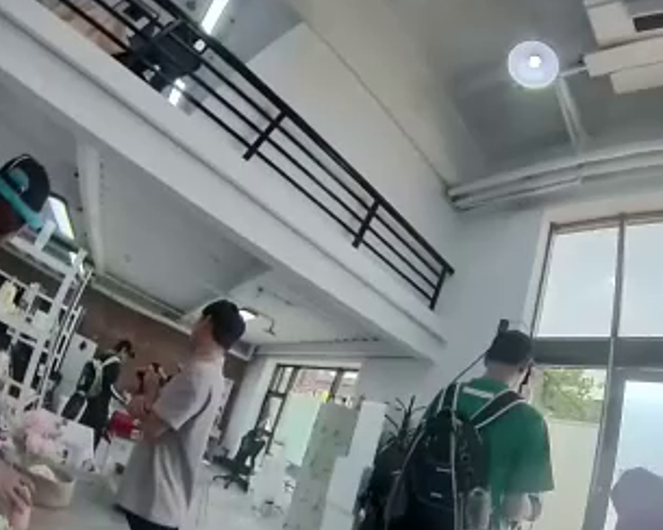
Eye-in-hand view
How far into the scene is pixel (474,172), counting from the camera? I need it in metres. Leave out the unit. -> 4.753
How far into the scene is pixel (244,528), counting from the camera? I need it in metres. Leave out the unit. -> 3.093
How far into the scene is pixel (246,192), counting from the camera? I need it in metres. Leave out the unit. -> 2.812
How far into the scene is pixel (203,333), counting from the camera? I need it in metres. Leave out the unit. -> 1.404
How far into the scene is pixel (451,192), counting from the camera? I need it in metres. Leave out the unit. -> 4.693
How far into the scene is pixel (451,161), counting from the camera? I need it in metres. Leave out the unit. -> 4.588
